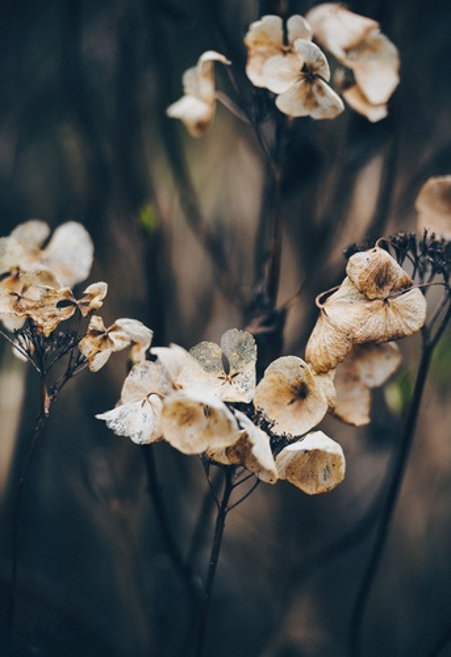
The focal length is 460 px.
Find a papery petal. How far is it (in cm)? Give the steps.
Location: (197, 422)
Endpoints: (162, 413), (238, 432)
Size in pixels = √((238 - 162)² + (432 - 413)²) = 78 px
True size ≈ 1.7 cm
Distance from the camera = focal length · true size / size in pixels = 460 · 1.7 / 78 = 10.0 cm
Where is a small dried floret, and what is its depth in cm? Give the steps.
Location: (197, 95)
Endpoints: (188, 132), (211, 50)
Size in pixels = √((211 - 188)² + (132 - 50)²) = 85 px
True size ≈ 2.6 cm
Distance from the camera = focal length · true size / size in pixels = 460 · 2.6 / 85 = 14.1 cm
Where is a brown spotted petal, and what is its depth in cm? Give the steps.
Location: (363, 379)
Endpoints: (341, 418), (389, 342)
Size in pixels = √((389 - 341)² + (418 - 342)²) = 90 px
True size ≈ 2.7 cm
Distance from the camera = focal length · true size / size in pixels = 460 · 2.7 / 90 = 13.8 cm
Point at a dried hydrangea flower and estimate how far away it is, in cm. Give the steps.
Location: (359, 51)
Endpoints: (322, 4), (391, 95)
Size in pixels = √((391 - 322)² + (95 - 4)²) = 114 px
True size ≈ 3.6 cm
Distance from the camera = focal length · true size / size in pixels = 460 · 3.6 / 114 = 14.5 cm
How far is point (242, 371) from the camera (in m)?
0.116
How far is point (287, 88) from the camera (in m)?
0.122
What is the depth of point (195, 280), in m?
0.204
